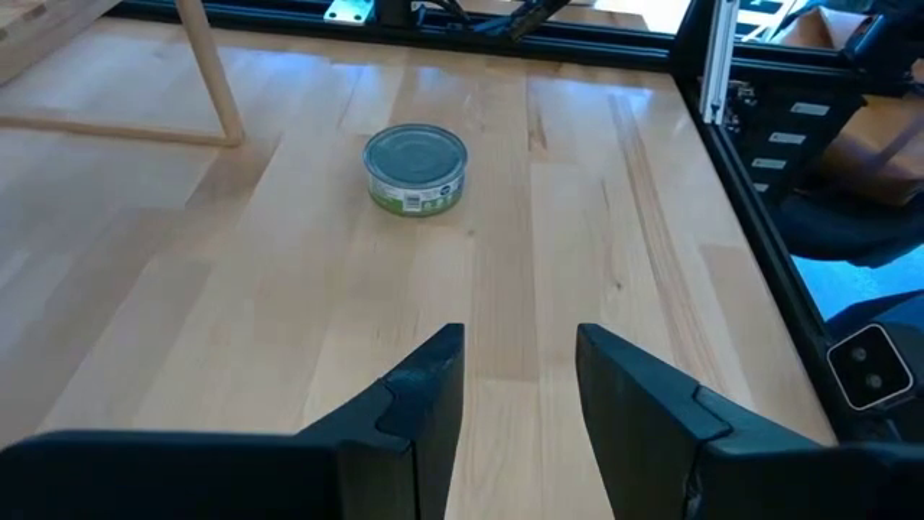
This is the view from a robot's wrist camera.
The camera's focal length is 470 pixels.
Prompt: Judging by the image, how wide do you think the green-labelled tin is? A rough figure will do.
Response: roughly 8 centimetres

